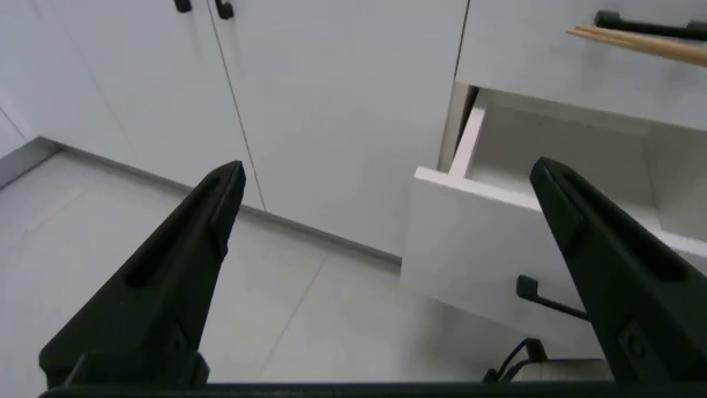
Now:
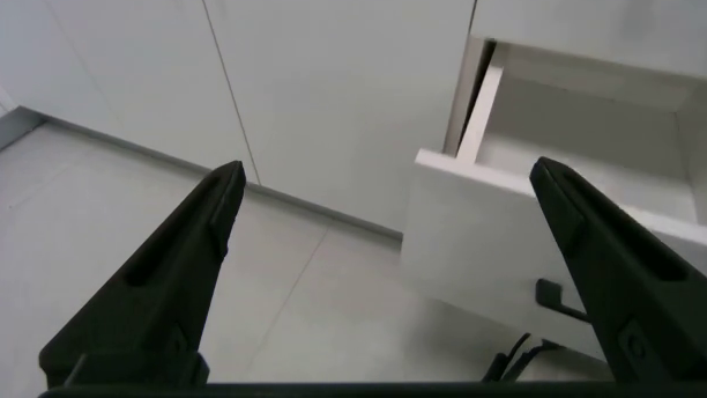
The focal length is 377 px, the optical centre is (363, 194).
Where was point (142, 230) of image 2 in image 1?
hidden
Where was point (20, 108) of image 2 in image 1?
[39, 138]
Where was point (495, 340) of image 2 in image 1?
[488, 355]
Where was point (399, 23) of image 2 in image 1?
[391, 69]
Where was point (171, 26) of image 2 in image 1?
[185, 68]
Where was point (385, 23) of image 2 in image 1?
[379, 69]
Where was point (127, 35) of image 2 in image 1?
[144, 75]
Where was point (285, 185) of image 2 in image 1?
[289, 210]
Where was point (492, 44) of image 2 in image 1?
[476, 89]
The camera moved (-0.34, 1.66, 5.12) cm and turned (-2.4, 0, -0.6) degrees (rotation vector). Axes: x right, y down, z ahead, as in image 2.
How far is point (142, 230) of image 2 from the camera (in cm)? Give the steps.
In image 1: hidden, so can't triangulate
Estimated depth ≈ 86.2 cm
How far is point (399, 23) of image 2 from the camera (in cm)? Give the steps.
In image 1: (391, 69)
Lens distortion: small
With the camera's turn undone = (391, 69) rotated by (2.4, 0, 0.6) degrees = (393, 52)
Disparity in y = 52 - 23 = 29 px
Pixels from centre = 52 - 194 = -142 px
Depth = (focal length × move down - pixels from centre × move ahead) / disparity = (377 × 1.66 - (-142) × 5.12) / 29 = (625.82 - (-727.04)) / 29 = 1352.86 / 29 = 46.7 cm
